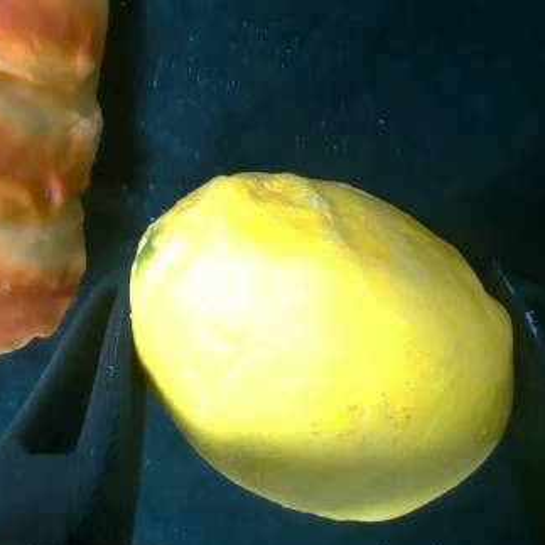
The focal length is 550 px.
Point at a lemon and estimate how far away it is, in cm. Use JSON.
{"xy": [323, 365], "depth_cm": 8.6}
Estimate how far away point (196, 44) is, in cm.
11.4
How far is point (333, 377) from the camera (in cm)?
8.7
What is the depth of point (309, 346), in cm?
8.6
